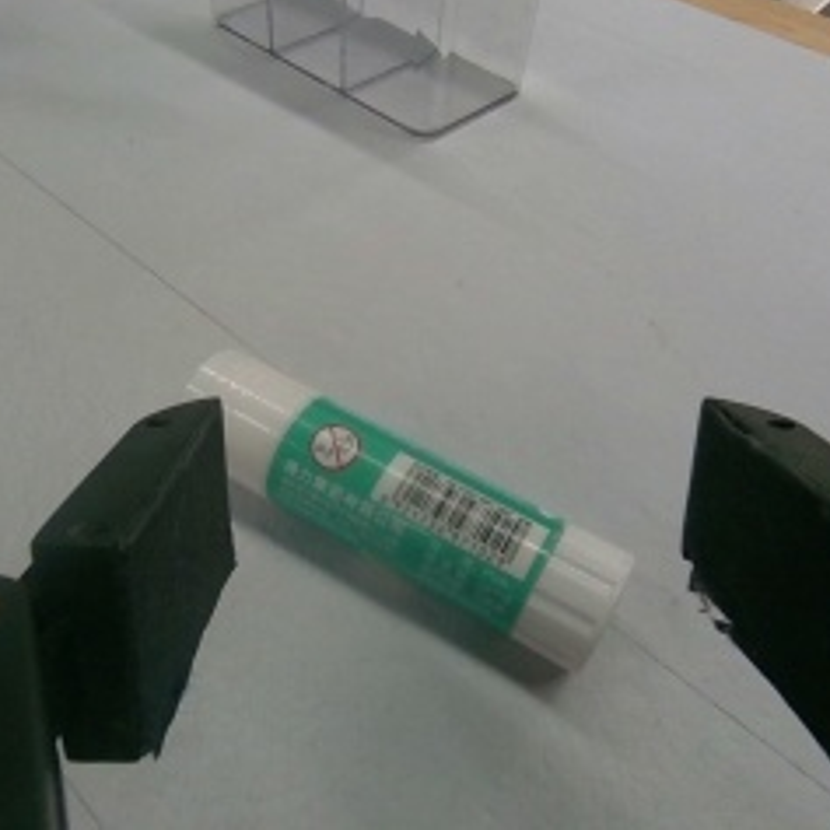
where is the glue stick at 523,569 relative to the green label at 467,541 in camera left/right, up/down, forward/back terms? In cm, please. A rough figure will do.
1 centimeter to the right, 0 centimeters down, 0 centimeters back
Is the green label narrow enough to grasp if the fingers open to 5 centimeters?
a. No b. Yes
b. Yes
